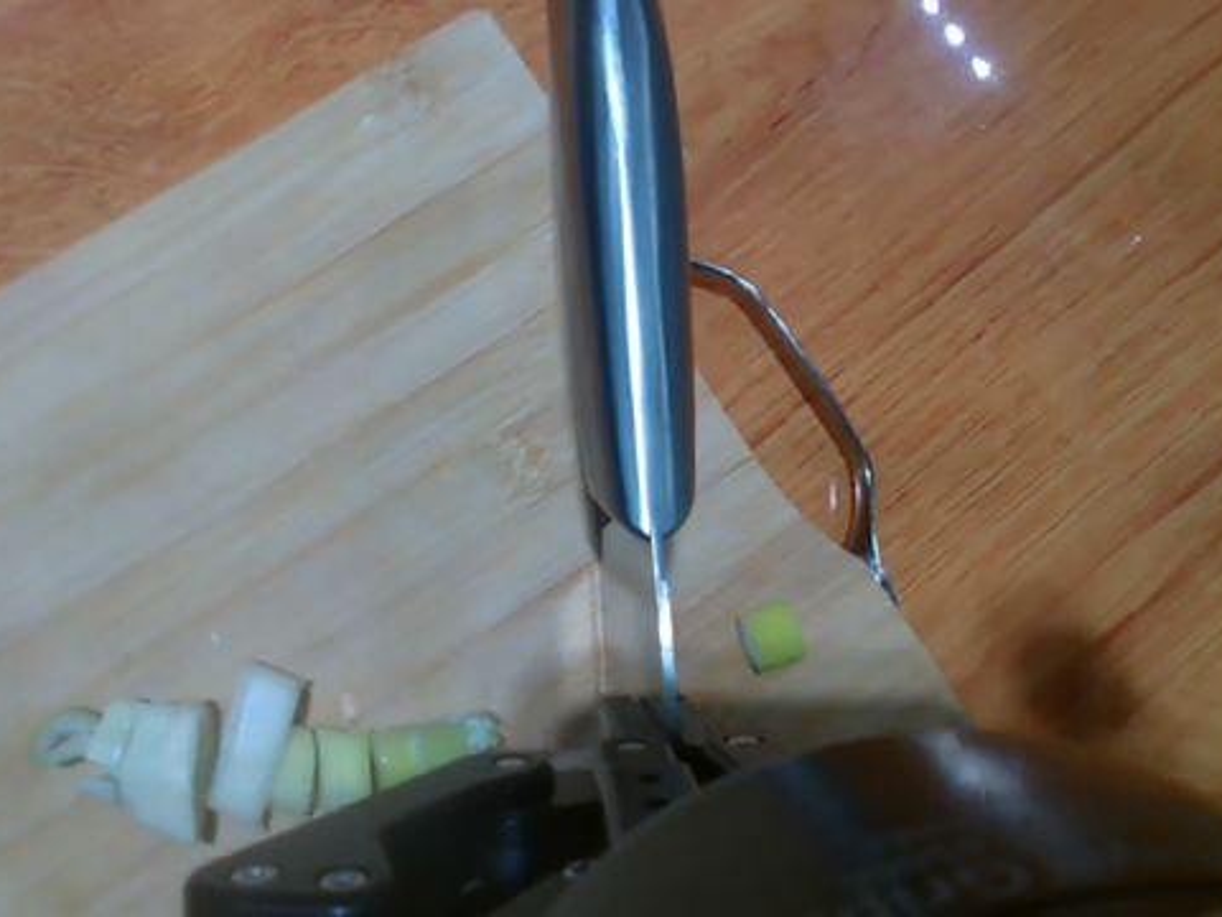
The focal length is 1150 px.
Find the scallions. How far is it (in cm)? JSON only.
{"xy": [268, 760], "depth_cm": 25.5}
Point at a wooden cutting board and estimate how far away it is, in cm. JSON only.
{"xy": [3, 485], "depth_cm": 27.1}
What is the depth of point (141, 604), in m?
0.268
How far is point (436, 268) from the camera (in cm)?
28.2
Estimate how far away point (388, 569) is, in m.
0.271
